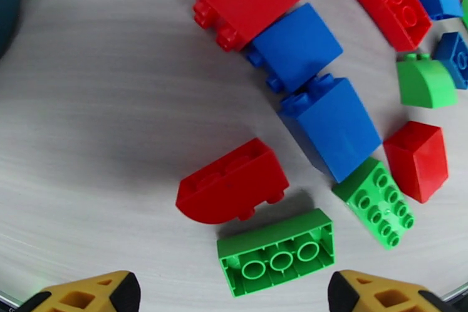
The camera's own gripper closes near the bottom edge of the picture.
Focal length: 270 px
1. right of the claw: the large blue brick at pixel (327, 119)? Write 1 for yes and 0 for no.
1
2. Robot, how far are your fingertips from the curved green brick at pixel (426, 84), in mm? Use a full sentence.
The curved green brick at pixel (426, 84) lies roughly 154 mm from the fingertips.
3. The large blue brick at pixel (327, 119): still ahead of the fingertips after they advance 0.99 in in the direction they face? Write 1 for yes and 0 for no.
1
